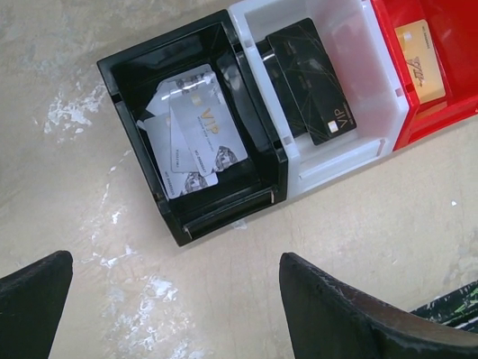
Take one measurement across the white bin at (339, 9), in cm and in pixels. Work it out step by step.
Actual span ≈ 12.1 cm
Edges: (264, 98), (390, 58)
Span in pixels = √((390 − 264)² + (98 − 58)²) = 132 px
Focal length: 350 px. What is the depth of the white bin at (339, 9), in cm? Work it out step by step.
Depth = focal length × actual span ÷ span in pixels = 350 × 12.1 ÷ 132 = 32.1 cm
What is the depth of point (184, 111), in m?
0.362
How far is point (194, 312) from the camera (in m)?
0.387
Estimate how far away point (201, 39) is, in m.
0.313
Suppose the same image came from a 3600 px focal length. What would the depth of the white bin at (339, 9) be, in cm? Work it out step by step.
Depth = focal length × actual span ÷ span in pixels = 3600 × 12.1 ÷ 132 = 330.0 cm
